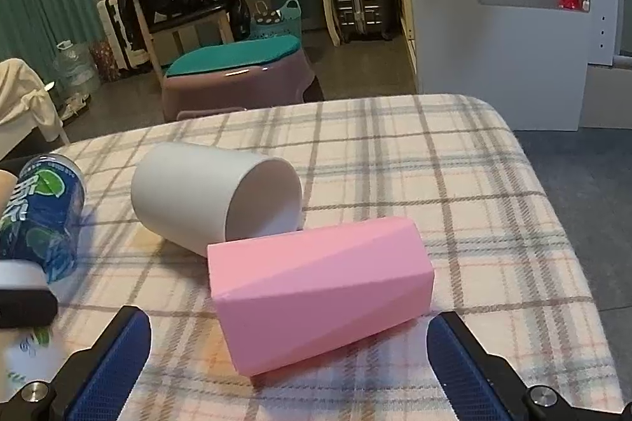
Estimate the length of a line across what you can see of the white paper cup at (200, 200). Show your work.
Actual size ≈ 11.4 cm
Endpoints: (131, 191), (301, 214)
Size in pixels = √((301 − 131)² + (214 − 191)²) = 172 px
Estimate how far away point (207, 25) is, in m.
2.492
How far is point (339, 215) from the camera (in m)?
0.267
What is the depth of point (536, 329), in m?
0.165
